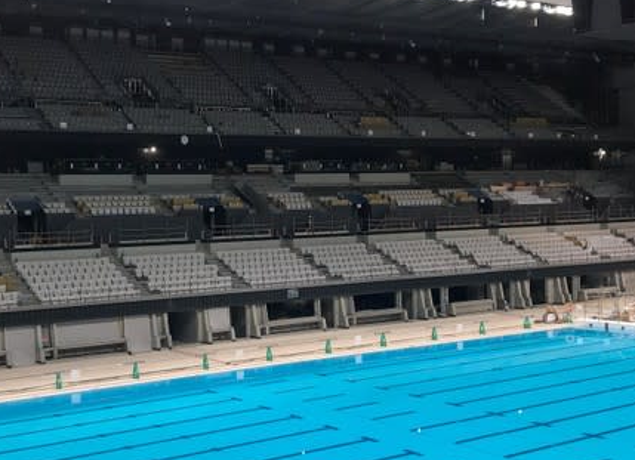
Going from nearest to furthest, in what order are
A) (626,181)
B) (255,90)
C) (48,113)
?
(48,113)
(255,90)
(626,181)

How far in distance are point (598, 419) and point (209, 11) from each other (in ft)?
63.1

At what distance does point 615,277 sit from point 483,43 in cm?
1061

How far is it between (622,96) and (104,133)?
82.3ft

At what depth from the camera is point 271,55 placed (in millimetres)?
35011

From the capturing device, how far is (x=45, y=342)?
21069mm

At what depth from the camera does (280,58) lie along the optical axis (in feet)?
115

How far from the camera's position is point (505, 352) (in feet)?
68.0

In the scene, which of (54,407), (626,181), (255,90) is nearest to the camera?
(54,407)

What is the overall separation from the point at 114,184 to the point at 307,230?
6.27 meters

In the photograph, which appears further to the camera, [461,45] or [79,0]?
[461,45]

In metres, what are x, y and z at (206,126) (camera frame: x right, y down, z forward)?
(-3.56, -3.29, 28.51)

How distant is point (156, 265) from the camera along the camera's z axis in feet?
78.8

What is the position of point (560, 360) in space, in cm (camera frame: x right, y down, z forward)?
(536, 289, 1958)

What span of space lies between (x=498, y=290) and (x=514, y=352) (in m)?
8.11

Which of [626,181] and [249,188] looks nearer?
[249,188]

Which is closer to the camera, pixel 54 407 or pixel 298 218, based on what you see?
pixel 54 407

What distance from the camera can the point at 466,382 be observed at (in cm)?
1739

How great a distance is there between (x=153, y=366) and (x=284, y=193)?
36.9ft

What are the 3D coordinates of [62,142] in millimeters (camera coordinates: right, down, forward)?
(-7756, -2645, 26950)

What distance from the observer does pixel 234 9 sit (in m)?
28.3

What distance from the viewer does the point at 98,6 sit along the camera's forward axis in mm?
27998

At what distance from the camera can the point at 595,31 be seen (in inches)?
415
